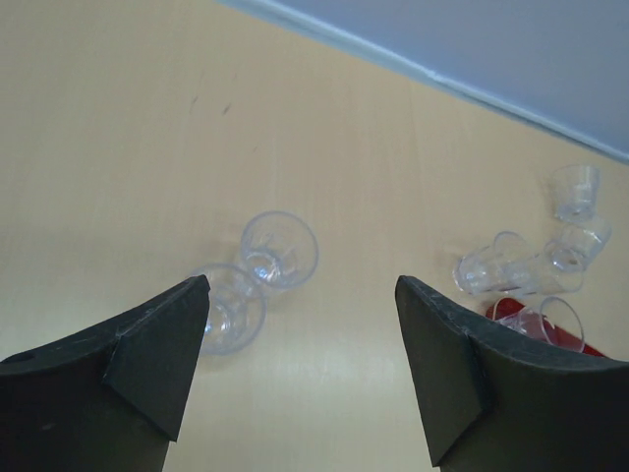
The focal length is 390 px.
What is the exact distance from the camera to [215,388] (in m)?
0.306

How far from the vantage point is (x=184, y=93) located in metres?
0.395

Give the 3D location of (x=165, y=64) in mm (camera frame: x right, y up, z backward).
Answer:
(-159, 185, -399)

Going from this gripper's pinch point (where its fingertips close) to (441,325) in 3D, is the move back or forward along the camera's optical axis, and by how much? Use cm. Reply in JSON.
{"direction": "back", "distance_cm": 5.1}

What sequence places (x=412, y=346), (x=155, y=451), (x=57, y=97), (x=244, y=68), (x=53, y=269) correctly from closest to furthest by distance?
(x=155, y=451), (x=412, y=346), (x=53, y=269), (x=57, y=97), (x=244, y=68)

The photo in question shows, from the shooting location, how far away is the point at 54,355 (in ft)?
0.246

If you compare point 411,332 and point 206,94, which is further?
point 206,94

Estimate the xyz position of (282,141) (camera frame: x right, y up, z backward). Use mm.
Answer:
(-38, 111, -424)

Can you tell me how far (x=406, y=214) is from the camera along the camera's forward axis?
46.0cm

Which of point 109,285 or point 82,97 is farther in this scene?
point 82,97

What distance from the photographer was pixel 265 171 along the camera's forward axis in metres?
0.401

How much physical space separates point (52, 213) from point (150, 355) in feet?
0.885

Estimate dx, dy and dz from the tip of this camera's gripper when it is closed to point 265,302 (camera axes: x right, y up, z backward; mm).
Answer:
(-41, -39, -200)

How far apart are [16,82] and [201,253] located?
0.218 m

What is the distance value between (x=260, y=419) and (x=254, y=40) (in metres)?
0.418

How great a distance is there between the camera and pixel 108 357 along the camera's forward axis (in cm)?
8.0

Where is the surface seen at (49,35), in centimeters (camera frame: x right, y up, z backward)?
(-25.2, 19.4, -35.9)

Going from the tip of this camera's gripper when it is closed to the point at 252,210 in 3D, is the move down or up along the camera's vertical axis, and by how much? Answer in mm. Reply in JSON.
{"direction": "up", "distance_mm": 46}

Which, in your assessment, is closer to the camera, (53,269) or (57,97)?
(53,269)

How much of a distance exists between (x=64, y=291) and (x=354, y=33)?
1.610ft

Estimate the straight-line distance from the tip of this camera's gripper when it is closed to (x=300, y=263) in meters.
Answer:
0.227

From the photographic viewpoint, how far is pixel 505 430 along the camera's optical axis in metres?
0.067

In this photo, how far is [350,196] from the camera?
0.435m

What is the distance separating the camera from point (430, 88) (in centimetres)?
57.6

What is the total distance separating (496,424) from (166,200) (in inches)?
13.06

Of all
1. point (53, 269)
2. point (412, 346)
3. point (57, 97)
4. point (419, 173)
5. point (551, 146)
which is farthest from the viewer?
point (551, 146)

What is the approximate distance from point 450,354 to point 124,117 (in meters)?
0.371
